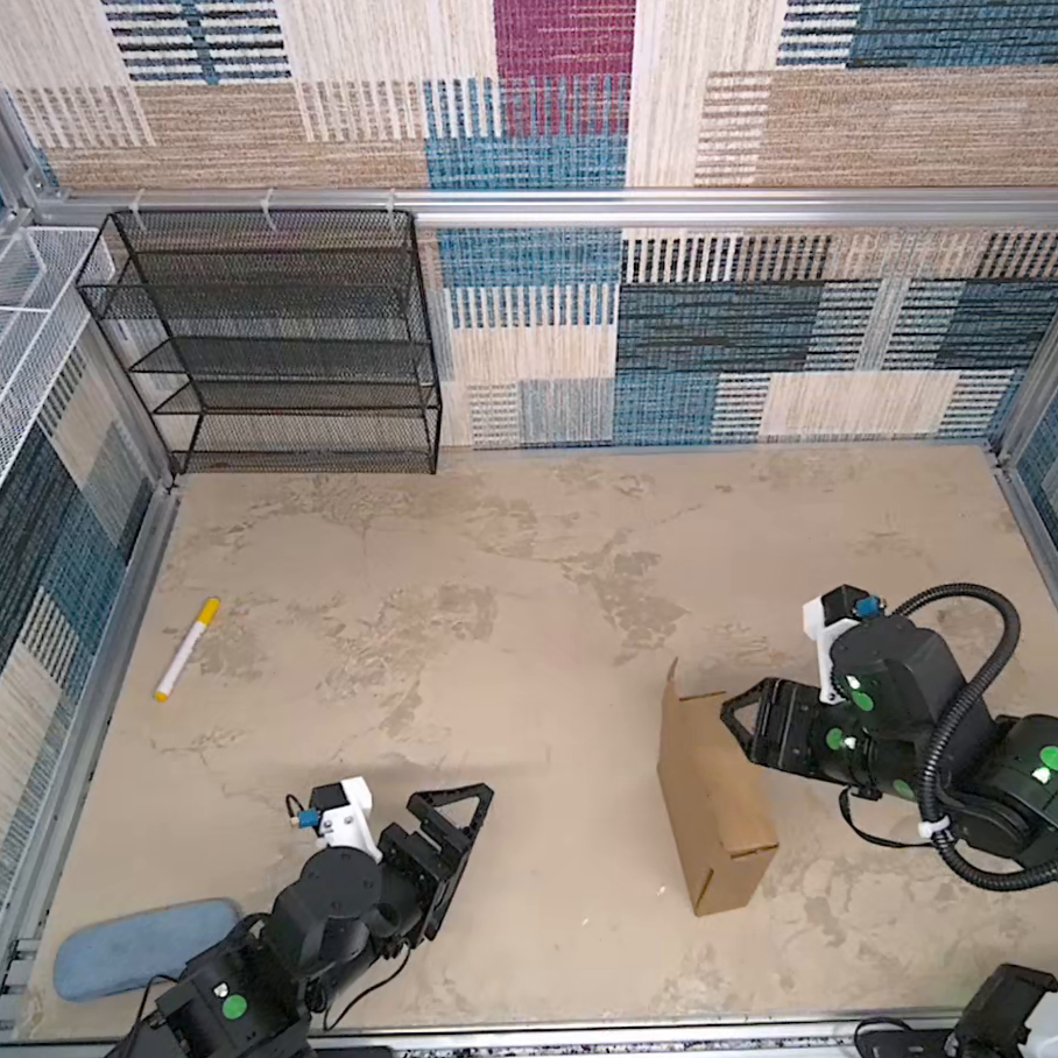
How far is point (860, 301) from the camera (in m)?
1.117
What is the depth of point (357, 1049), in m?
0.767
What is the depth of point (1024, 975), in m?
0.684
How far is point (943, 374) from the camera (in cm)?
120.7
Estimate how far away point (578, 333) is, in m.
1.143
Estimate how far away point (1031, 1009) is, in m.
0.656
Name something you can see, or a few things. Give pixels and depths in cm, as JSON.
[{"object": "black wire mesh shelf", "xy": [262, 339], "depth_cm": 112.6}]
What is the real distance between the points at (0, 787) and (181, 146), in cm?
68.2
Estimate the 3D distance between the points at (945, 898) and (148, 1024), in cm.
70.0
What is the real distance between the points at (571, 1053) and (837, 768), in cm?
38.0
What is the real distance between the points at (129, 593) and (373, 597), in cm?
33.6
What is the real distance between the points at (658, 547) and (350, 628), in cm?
39.6
